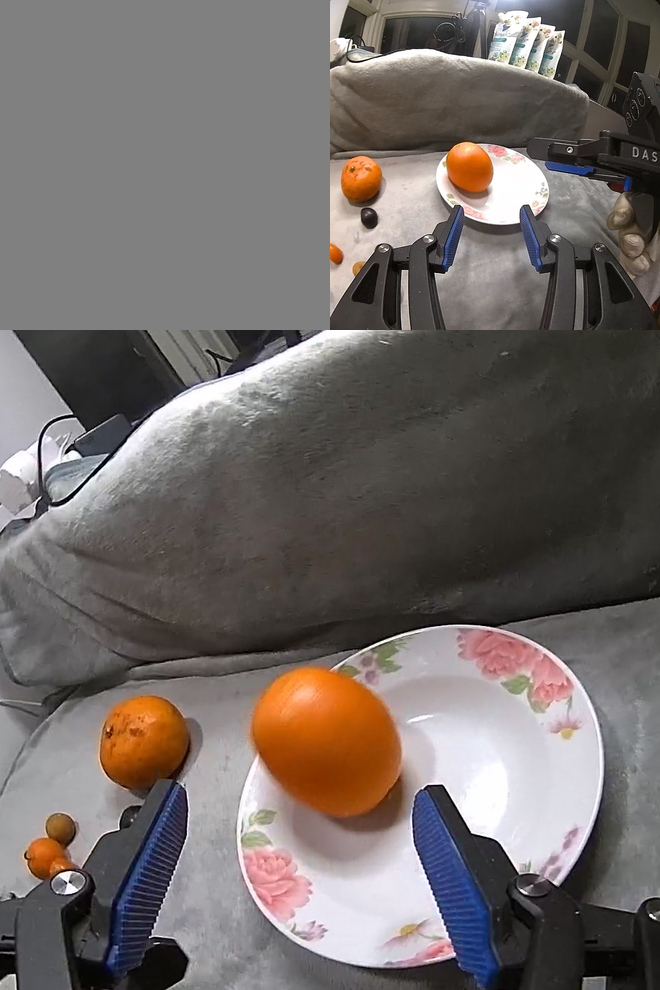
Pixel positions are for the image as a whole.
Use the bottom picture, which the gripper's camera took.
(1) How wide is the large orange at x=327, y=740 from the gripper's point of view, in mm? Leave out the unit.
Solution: 75
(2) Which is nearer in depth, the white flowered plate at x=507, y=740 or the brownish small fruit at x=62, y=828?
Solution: white flowered plate
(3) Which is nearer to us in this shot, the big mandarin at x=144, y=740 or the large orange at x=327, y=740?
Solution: large orange
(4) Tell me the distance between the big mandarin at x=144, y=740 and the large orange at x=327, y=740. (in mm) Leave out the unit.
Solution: 167
